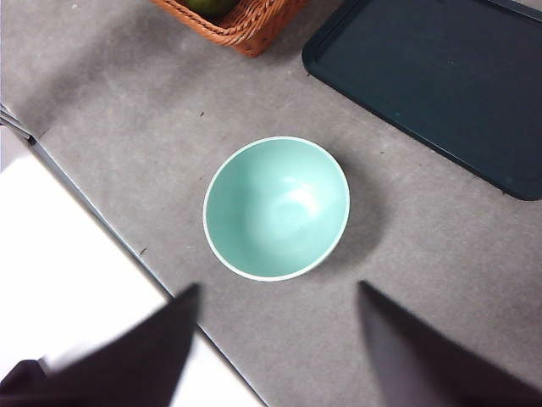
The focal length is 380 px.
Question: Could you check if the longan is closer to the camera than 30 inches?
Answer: longan not visible

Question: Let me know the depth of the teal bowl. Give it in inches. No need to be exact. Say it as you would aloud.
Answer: fourteen inches

